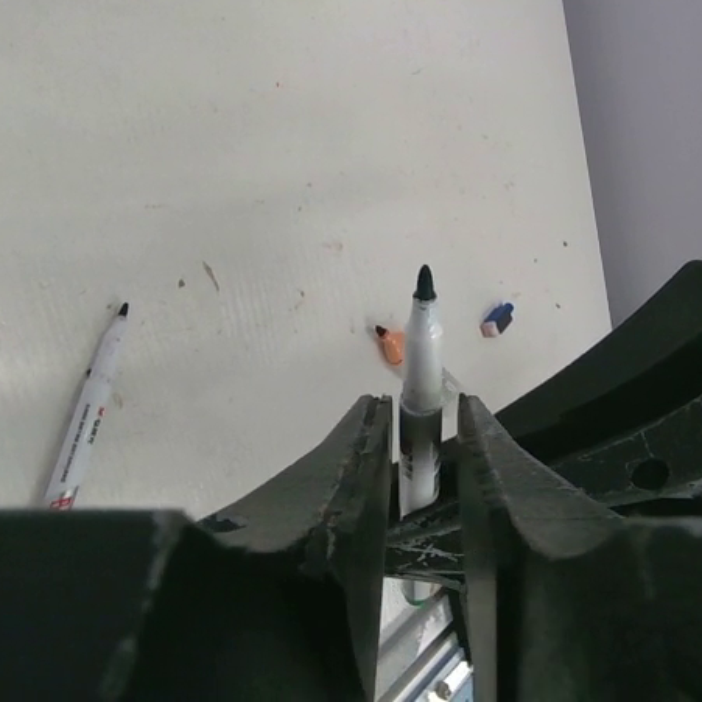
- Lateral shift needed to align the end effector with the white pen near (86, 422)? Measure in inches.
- It's 5 in left.
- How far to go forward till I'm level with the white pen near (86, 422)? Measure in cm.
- About 4 cm, forward only.
